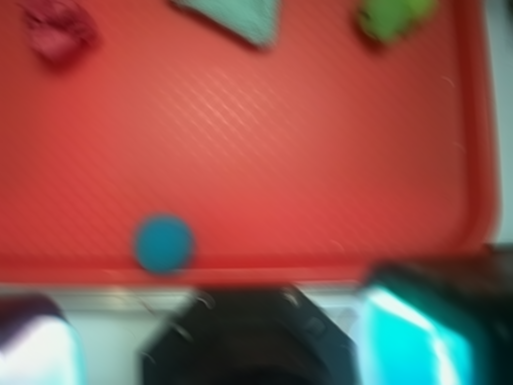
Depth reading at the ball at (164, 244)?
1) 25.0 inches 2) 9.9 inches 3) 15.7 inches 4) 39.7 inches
2) 9.9 inches
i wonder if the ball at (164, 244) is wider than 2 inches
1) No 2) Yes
1) No
